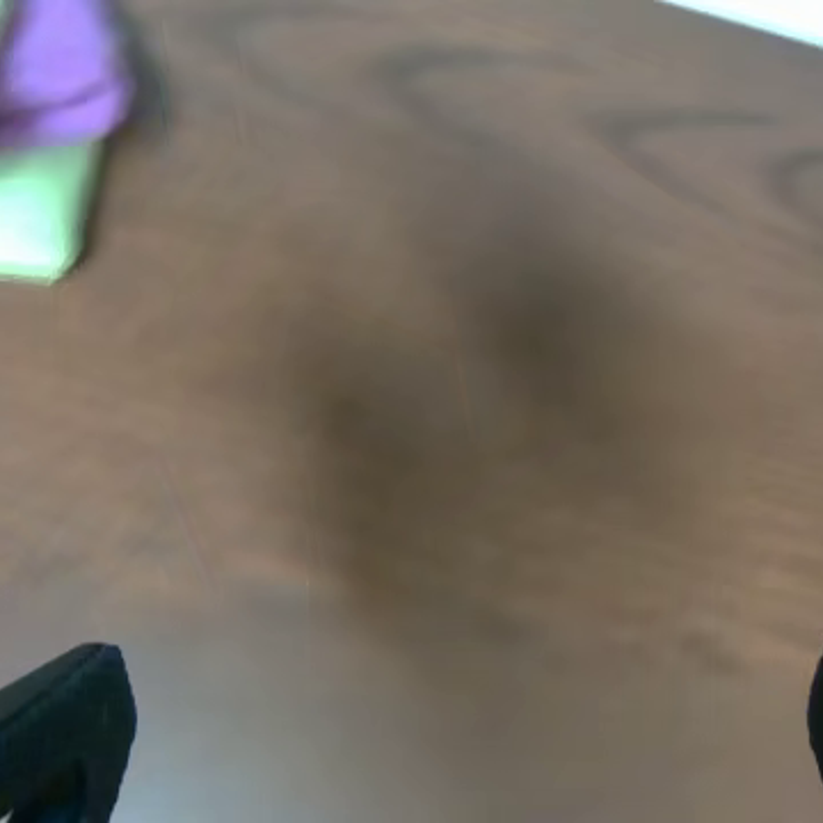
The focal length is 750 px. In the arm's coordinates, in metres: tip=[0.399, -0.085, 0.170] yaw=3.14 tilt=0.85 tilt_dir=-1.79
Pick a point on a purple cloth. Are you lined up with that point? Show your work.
Purple cloth: pixel (53, 101)
Going straight down, the gripper lands at: (332, 687)
Offset right in the picture ~ -0.113 m
Offset up in the picture ~ 0.187 m
Picture right, in the arm's axes = (cos(yaw), sin(yaw)) = (cos(3.14), sin(3.14)) = (-1.000, 0.002)
Picture up, in the arm's axes = (-sin(yaw), cos(yaw)) = (-0.002, -1.000)
Move = offset right * picture right + offset up * picture up = -0.113 * (-1.000, 0.002) + 0.187 * (-0.002, -1.000) = (0.113, -0.187) m
Goal = tip + move = (0.399, -0.085) + (0.113, -0.187) = (0.512, -0.272) m
Distance to move = sqrt(0.113**2 + (-0.187)**2) = 0.218 m
Lined up (within 0.02 m)? 0.218 >= 0.02, so no
